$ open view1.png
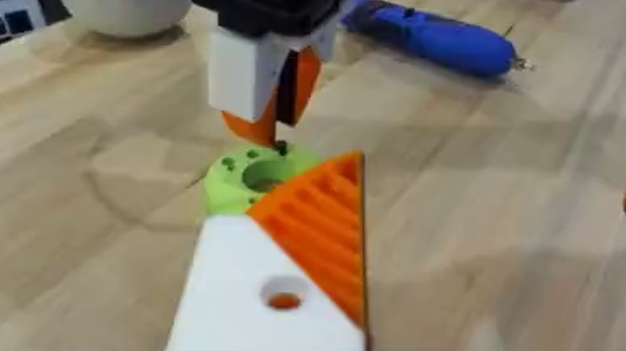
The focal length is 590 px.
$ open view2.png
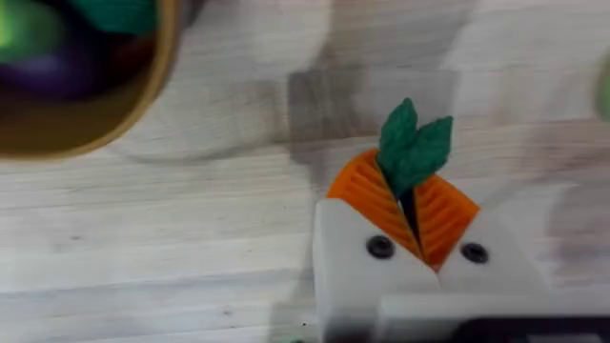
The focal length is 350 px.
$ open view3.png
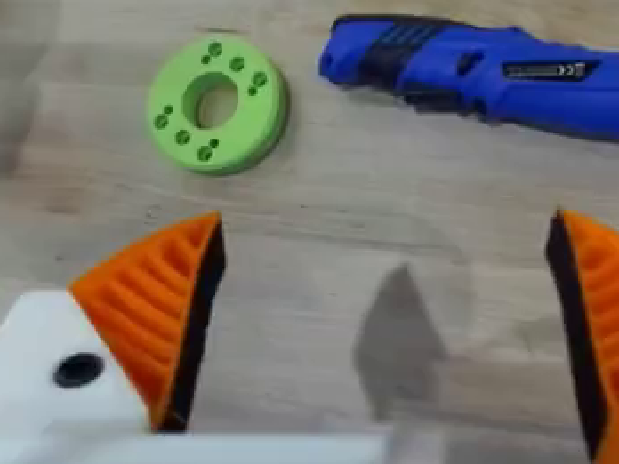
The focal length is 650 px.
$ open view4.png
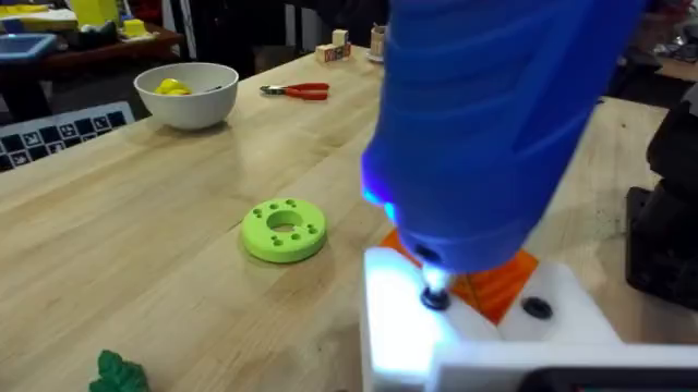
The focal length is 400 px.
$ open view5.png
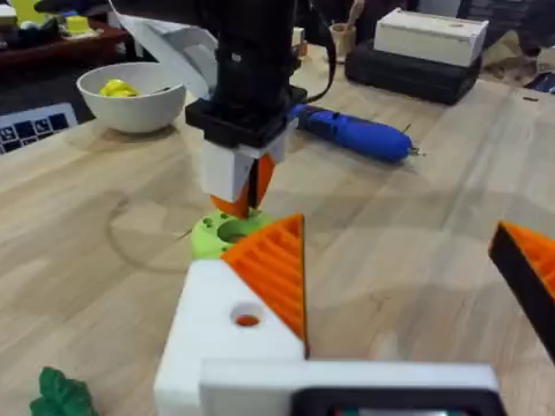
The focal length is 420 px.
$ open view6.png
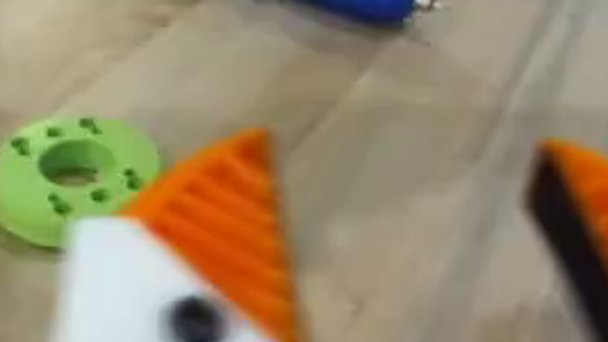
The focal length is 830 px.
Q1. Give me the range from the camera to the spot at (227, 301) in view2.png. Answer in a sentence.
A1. It's 319 mm away.

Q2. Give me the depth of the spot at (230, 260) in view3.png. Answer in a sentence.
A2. That's 414 mm.

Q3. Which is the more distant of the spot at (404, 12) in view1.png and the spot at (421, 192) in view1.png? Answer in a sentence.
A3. The spot at (404, 12) in view1.png is the farther one.

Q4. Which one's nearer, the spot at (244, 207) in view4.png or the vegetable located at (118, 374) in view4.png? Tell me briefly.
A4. The vegetable located at (118, 374) in view4.png.

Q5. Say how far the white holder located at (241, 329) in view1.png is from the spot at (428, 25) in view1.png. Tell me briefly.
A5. Roughly 505 mm.

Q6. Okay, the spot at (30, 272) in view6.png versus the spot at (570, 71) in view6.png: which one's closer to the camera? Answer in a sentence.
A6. The spot at (30, 272) in view6.png is nearer the lens.

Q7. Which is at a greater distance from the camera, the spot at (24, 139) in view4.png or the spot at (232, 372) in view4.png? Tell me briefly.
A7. The spot at (24, 139) in view4.png, by depth.

